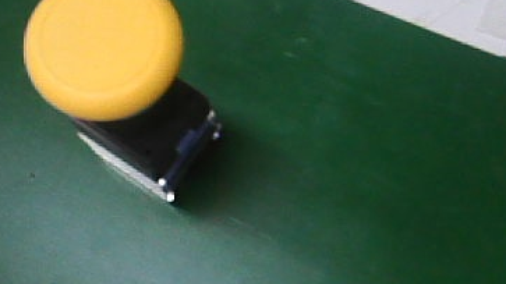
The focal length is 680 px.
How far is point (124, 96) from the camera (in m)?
0.15
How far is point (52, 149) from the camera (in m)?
0.24
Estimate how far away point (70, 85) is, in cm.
15.2
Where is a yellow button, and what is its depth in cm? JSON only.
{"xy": [103, 36], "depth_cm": 15.5}
